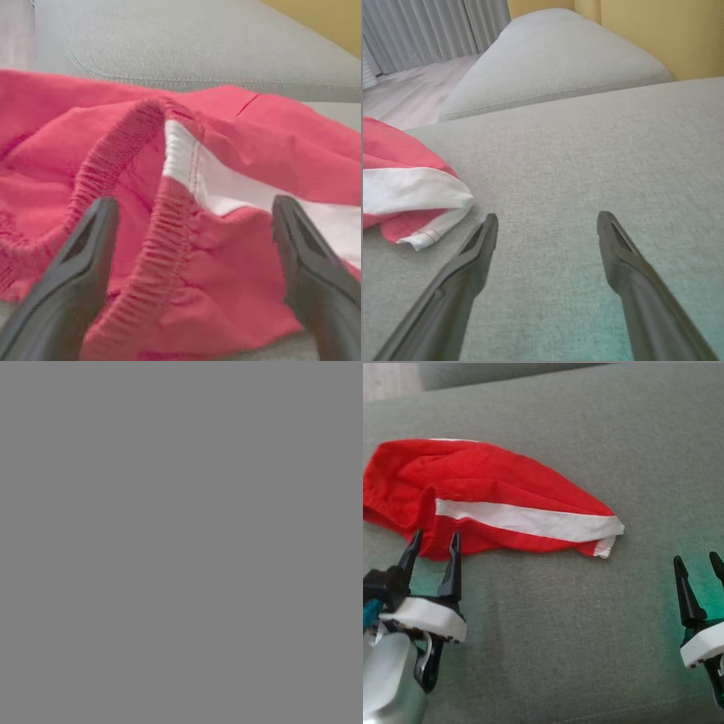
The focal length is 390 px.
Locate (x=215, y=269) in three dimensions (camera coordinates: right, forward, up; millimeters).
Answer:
(12, 138, -31)

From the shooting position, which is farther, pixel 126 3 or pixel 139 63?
pixel 126 3

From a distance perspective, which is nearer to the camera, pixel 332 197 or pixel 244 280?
pixel 244 280

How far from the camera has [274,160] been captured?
0.555 ft

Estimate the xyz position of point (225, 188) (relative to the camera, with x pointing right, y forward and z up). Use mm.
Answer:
(18, 155, -3)

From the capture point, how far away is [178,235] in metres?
0.126

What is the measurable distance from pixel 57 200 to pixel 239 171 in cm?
8.5

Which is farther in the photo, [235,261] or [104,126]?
[104,126]

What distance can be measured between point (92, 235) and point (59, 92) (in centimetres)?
14.4

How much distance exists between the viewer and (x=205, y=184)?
0.482ft

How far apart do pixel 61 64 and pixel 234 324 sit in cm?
48.7

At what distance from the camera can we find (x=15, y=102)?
0.205 metres

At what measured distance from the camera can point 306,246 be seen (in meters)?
0.087

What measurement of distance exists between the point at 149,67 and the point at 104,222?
446 millimetres

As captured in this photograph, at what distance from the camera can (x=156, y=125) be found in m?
0.149

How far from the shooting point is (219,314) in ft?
0.441

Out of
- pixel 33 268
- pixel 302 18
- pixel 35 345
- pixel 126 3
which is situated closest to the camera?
pixel 35 345

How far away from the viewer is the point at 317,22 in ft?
2.900

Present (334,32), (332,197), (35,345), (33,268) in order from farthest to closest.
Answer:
(334,32), (332,197), (33,268), (35,345)

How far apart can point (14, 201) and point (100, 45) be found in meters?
0.411

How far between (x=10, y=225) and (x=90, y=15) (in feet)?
1.853

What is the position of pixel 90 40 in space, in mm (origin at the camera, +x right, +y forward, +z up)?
(-128, 552, 198)

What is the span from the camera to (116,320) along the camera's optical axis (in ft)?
0.385
